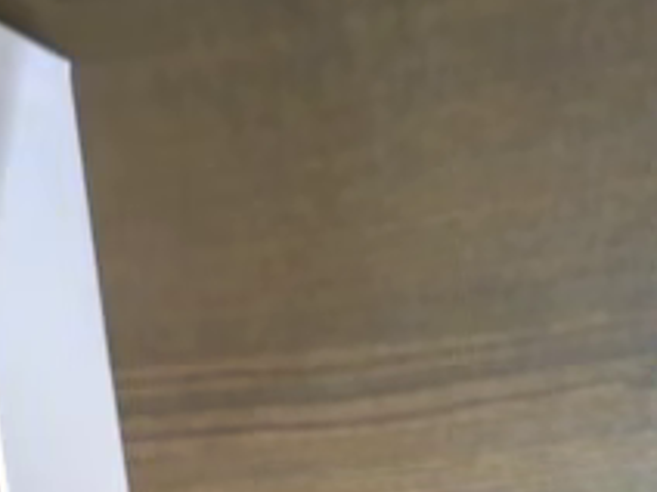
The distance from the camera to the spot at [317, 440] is 35.9cm.
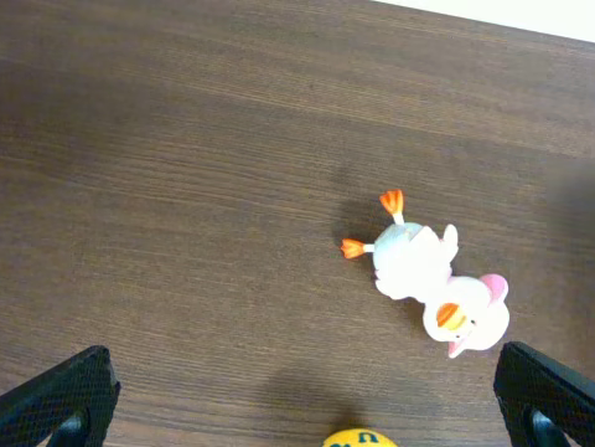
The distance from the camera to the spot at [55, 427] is 7.5cm.
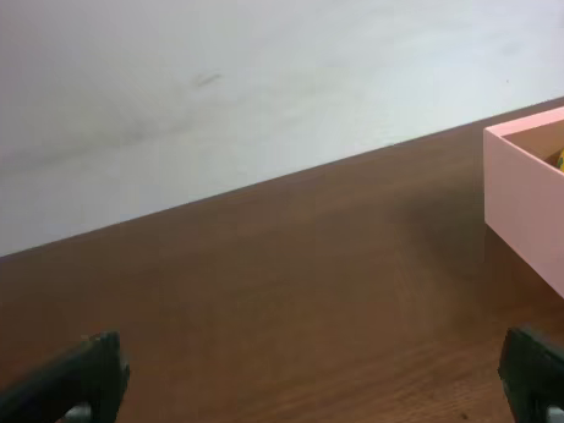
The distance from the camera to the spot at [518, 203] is 32.5cm.
